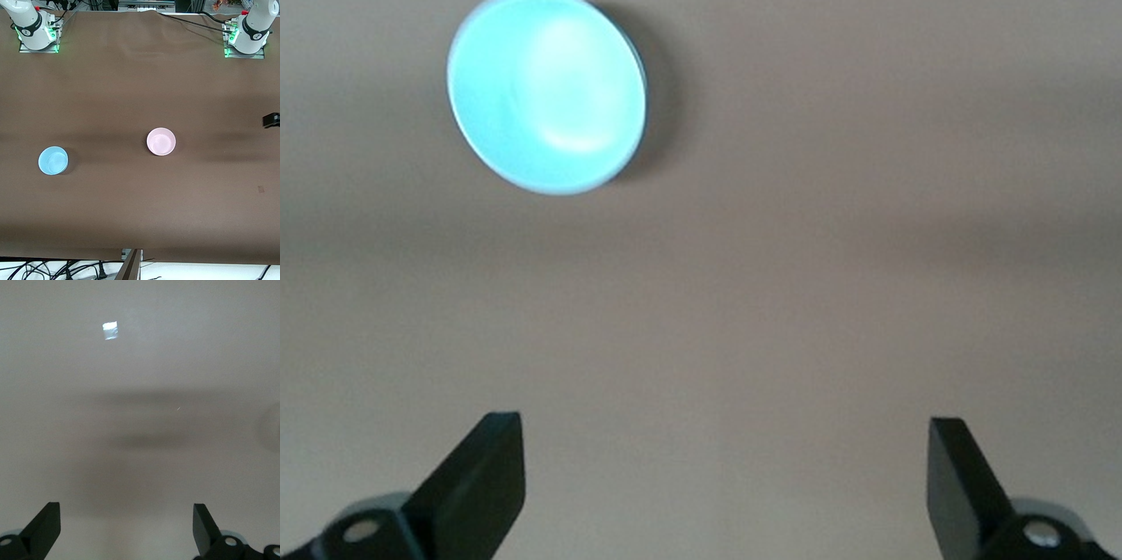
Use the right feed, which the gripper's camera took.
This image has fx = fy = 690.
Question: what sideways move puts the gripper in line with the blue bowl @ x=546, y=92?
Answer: 137 mm to the left

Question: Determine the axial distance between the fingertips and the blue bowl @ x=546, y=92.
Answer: 298 mm

